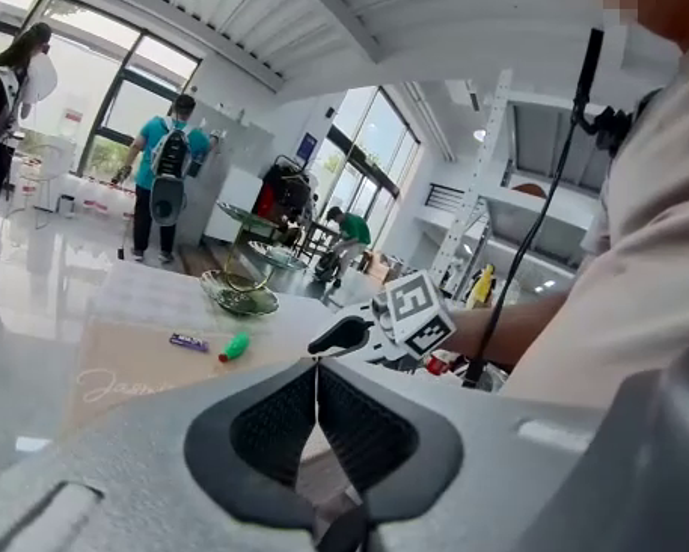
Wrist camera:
| the spot at pixel x=469, y=159 to the spot at pixel x=223, y=346 dist (feet) | 25.1 |
| the spot at pixel x=204, y=217 to the spot at pixel x=279, y=177 dist (feet) | 4.1 |
| the spot at pixel x=403, y=128 to the spot at pixel x=392, y=267 dist (feet) | 12.6 |
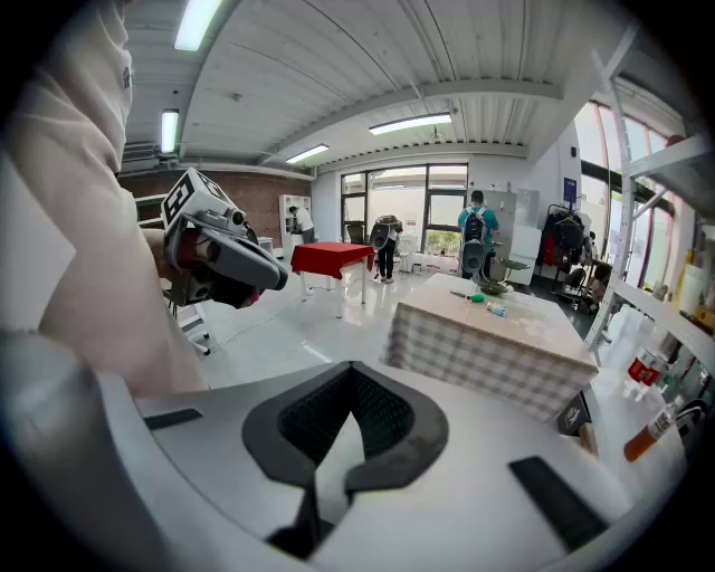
| the spot at pixel x=321, y=163 to the spot at pixel x=232, y=144 dist (feet) | 8.5 |
| the spot at pixel x=374, y=307 to the spot at pixel x=475, y=148 dist (feet) | 12.0 |
| the spot at pixel x=382, y=229 to the spot at pixel x=314, y=255 dist (feet) | 4.4 |
